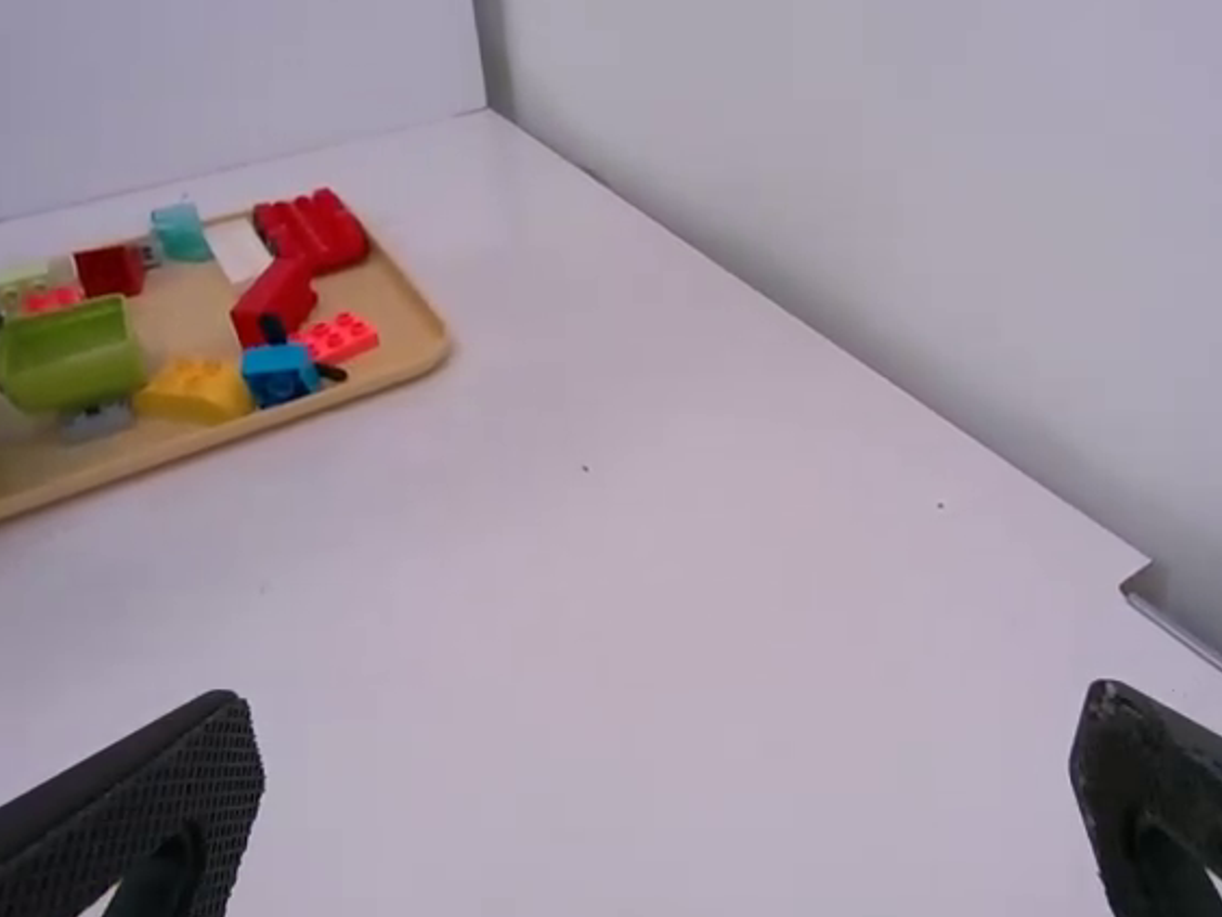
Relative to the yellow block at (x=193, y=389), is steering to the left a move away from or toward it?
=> Toward.
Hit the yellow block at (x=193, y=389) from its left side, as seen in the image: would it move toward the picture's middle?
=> Yes.
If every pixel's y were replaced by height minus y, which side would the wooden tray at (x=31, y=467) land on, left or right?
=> Left.
